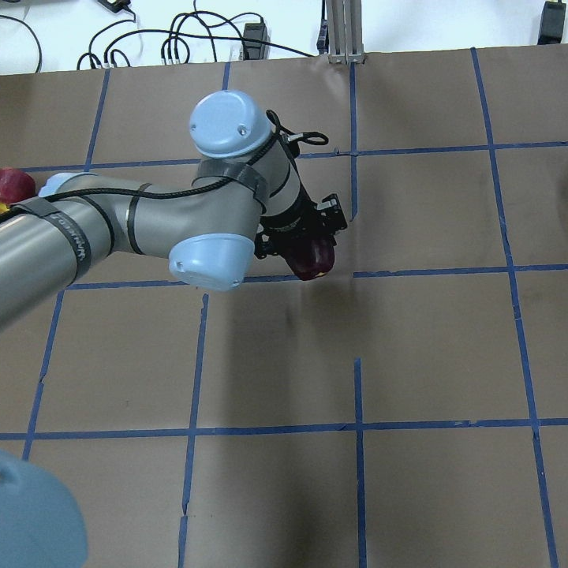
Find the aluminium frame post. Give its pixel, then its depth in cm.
(345, 22), 98.1 cm
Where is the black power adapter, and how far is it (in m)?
(252, 50), 1.169 m
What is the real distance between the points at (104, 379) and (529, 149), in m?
0.794
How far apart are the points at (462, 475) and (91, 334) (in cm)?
59.9
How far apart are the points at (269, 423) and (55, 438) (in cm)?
31.3
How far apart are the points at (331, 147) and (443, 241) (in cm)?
26.9
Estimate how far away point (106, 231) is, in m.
0.525
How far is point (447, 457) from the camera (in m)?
0.763
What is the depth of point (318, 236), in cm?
78.8
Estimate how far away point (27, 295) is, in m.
0.432
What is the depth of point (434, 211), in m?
0.927
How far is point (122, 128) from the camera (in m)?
1.037
